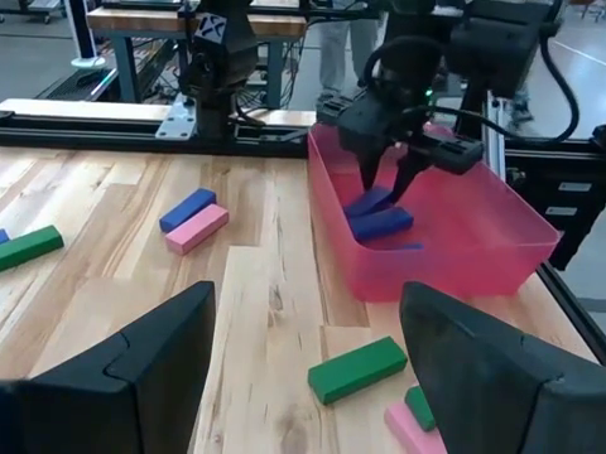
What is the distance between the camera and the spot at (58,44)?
around 402.8 cm
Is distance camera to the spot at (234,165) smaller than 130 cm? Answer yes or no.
yes
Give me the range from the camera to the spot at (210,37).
around 50.0 cm
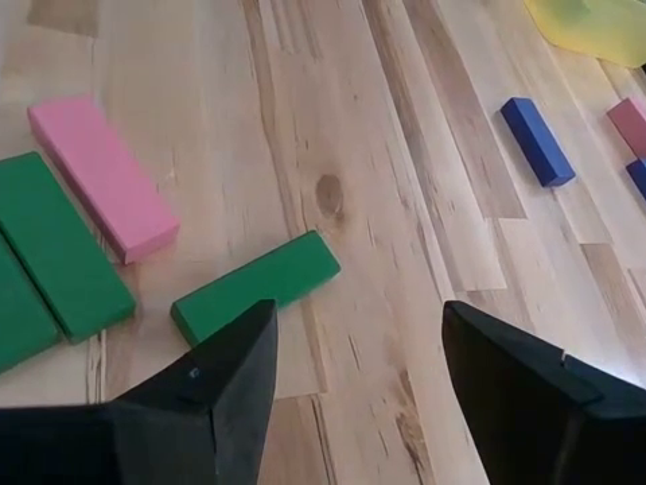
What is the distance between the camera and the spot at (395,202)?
around 25.9 cm
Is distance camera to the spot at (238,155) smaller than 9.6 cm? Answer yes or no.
no
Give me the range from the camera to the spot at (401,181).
around 26.9 cm
